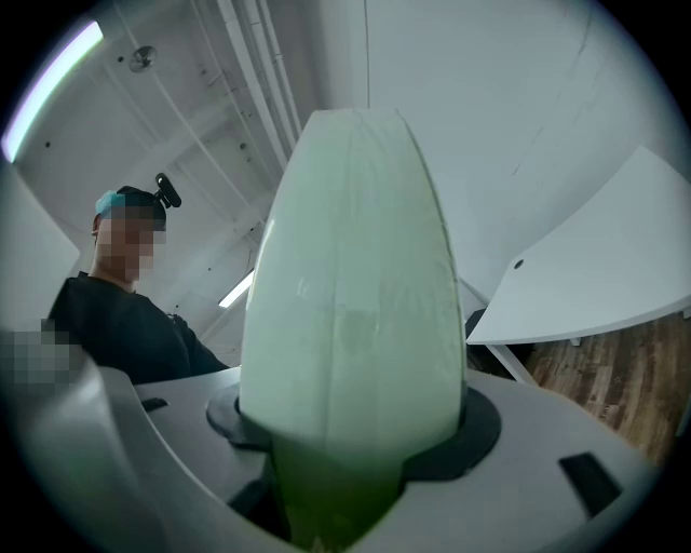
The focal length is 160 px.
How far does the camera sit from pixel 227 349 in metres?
3.779

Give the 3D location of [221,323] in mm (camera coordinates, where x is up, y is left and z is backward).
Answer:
(-1121, 2910, -3202)

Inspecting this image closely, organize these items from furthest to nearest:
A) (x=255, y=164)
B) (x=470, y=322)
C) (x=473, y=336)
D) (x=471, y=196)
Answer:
(x=255, y=164) > (x=470, y=322) > (x=471, y=196) > (x=473, y=336)

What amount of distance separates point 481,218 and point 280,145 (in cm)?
172.4

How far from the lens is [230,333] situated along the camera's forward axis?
3.567 m

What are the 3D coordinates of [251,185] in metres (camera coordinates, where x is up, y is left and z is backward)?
(1.388, 1.460, -2.111)

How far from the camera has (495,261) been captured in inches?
39.67

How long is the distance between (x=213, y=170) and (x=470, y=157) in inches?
108.78

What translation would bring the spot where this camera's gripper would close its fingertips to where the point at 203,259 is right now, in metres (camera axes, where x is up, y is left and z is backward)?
(0.321, 2.401, -2.127)

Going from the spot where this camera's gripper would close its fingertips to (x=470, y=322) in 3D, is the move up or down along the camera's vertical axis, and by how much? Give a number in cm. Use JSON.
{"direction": "down", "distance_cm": 36.7}

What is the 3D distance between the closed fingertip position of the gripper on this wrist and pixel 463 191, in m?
1.266

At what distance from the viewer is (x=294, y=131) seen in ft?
3.887

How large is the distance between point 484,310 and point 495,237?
69.3 centimetres

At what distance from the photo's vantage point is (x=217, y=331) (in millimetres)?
3221

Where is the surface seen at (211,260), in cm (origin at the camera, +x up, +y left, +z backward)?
(25.7, 234.4, -235.4)

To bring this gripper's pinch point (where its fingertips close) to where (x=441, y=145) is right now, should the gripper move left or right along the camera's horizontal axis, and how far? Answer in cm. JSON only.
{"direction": "right", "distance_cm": 59.6}

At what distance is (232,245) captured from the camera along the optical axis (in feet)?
8.220

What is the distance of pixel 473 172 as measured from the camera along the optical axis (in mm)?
735

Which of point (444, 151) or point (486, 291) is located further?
point (486, 291)

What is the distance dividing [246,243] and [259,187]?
103.8cm

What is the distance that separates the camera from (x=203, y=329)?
2.948 meters

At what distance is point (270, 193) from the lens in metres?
2.423

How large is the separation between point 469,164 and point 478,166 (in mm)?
62

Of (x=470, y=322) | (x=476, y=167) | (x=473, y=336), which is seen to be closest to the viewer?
(x=473, y=336)

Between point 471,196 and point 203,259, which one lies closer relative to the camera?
point 471,196

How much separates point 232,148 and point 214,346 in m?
4.421

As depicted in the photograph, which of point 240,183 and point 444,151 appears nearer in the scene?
point 444,151
